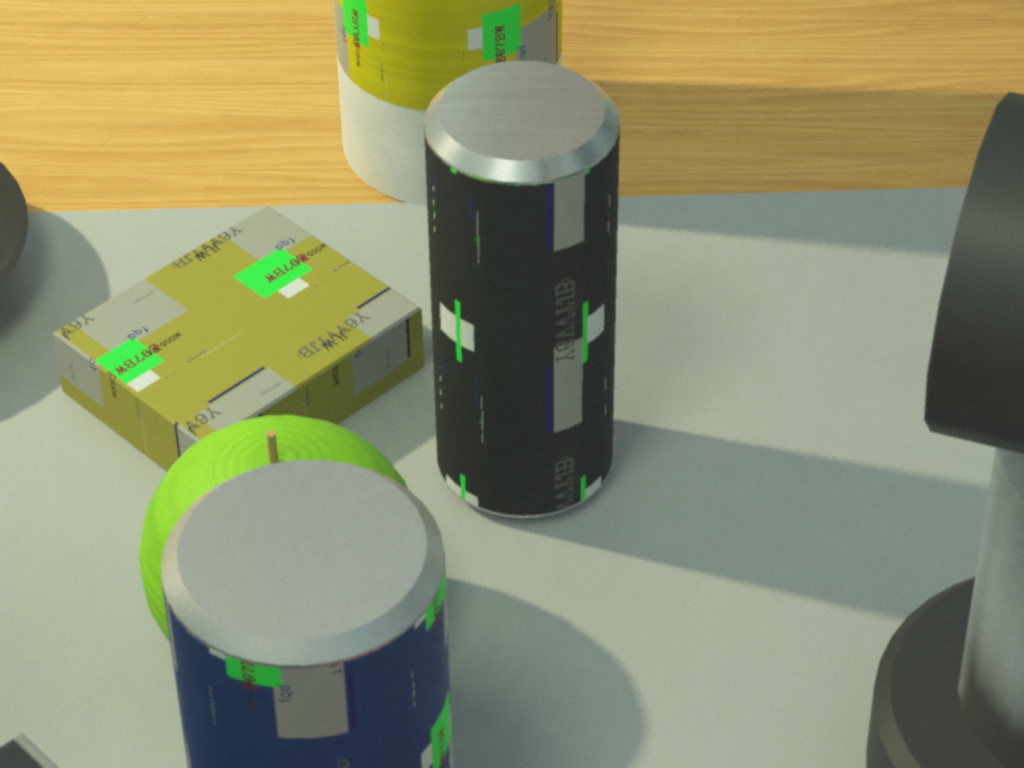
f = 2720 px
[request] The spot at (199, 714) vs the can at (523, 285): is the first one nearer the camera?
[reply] Yes.
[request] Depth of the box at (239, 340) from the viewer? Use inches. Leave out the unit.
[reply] 32.6
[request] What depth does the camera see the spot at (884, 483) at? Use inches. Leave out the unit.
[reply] 32.2
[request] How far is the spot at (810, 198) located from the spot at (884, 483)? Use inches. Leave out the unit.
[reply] 5.4
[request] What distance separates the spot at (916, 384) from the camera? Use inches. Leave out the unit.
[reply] 33.4
